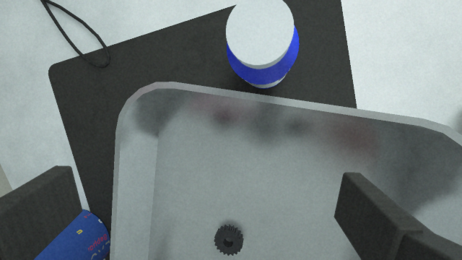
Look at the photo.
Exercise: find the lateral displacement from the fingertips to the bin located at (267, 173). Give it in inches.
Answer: 1.7in right or so.
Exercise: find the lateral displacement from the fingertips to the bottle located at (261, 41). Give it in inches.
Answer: 0.9in right or so.
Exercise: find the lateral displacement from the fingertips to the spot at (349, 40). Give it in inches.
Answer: 4.3in right or so.
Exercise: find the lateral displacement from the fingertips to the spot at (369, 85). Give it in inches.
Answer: 5.0in right or so.
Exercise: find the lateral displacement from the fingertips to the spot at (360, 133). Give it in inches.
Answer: 4.8in right or so.
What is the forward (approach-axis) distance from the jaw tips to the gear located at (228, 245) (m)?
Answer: 0.093m in the pointing direction.
